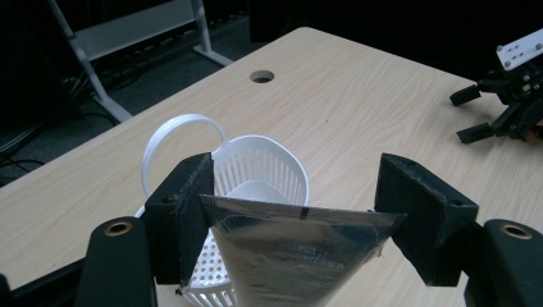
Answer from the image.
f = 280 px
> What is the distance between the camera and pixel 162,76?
It's roughly 180.5 centimetres from the lens.
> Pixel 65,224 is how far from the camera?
Estimated at 33.8 centimetres.
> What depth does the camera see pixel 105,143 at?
Its depth is about 43.5 centimetres.
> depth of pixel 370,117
About 46.6 centimetres.
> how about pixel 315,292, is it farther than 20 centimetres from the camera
no
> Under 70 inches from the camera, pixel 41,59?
yes
